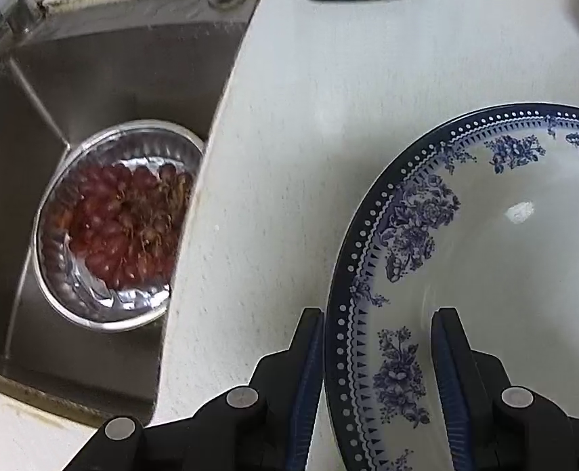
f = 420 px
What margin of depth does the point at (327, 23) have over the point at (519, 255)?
Around 15.9 cm
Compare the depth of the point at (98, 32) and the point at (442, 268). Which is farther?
The point at (98, 32)
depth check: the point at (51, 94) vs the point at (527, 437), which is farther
The point at (51, 94)
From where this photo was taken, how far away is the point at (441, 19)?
Around 28.6 cm
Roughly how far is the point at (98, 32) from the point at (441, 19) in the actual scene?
Around 32.3 cm
